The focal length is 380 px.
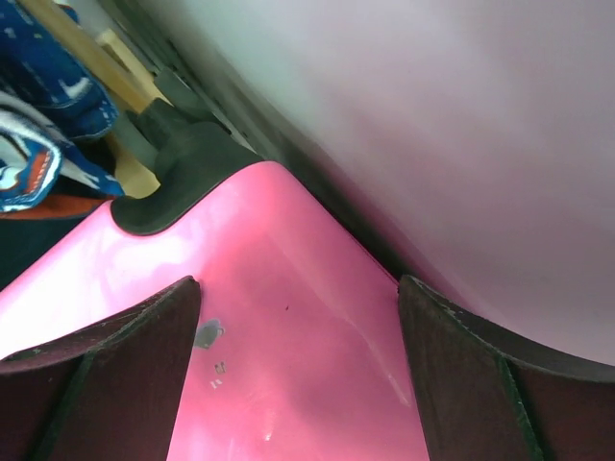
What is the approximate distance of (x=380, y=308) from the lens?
14.8 cm

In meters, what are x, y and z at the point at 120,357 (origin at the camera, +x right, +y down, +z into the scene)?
(-0.042, 0.028, 0.084)

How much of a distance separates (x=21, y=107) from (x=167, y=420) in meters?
0.203

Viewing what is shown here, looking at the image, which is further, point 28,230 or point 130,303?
point 28,230

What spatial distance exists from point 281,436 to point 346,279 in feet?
0.211

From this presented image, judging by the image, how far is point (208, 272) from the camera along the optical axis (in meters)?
0.153

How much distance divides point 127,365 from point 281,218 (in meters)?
0.085

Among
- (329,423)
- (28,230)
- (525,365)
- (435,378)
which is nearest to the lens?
(525,365)

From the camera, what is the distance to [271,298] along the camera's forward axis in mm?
150

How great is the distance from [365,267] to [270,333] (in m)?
0.047

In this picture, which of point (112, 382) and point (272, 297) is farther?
point (272, 297)

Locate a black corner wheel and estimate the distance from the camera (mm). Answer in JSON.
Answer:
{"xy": [183, 178], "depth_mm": 174}

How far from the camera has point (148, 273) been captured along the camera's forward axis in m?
0.157

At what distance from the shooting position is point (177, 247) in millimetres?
158

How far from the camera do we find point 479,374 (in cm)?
8.0

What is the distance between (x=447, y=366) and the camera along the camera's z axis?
98 millimetres

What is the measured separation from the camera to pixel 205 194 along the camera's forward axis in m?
0.164

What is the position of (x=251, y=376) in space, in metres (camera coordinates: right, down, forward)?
(-0.022, 0.056, 0.147)

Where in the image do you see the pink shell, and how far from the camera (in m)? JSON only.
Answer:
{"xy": [288, 375], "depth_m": 0.146}
